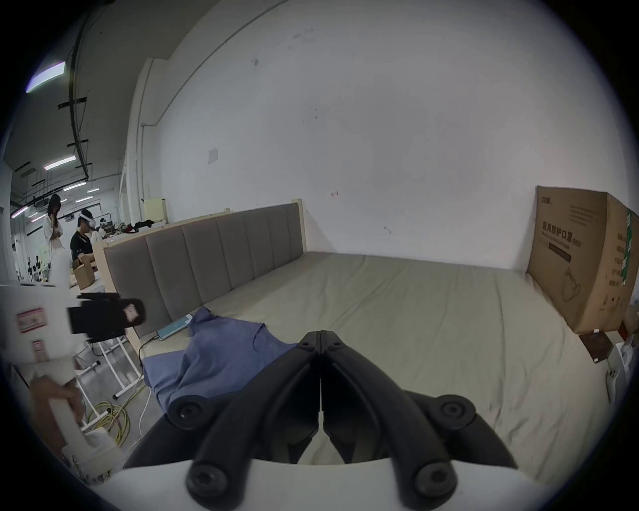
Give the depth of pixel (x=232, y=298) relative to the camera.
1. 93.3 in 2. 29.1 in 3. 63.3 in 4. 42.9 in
2.
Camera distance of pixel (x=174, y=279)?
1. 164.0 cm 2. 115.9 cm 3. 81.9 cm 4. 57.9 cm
4.
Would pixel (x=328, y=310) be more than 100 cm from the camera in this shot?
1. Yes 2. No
2.
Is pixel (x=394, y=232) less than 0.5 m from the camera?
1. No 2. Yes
1.
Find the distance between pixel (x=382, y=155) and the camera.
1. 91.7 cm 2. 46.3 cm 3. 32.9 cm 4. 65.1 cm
1.
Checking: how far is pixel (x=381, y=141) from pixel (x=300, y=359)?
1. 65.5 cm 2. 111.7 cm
2.
